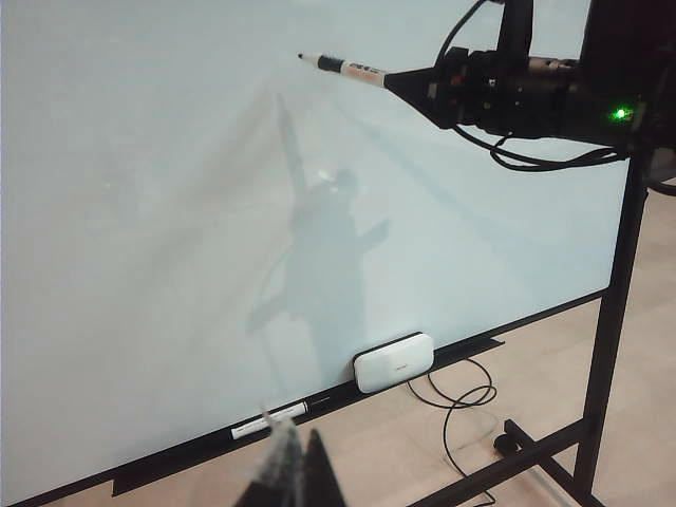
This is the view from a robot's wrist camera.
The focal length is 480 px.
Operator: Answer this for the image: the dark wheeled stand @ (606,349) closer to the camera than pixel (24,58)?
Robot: No.
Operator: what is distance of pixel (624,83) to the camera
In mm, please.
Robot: Roughly 315 mm.
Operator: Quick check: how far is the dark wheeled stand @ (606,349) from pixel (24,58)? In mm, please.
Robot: Roughly 1053 mm.
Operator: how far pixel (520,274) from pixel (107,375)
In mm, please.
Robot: Roughly 622 mm.
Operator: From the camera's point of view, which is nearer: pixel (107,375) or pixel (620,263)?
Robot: Pixel (107,375).
